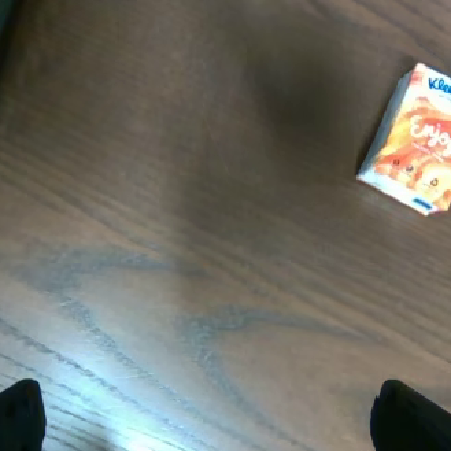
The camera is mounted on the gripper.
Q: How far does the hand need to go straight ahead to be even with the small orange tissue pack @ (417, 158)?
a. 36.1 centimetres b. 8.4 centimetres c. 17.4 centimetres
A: c
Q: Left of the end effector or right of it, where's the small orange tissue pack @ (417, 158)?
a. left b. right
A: b
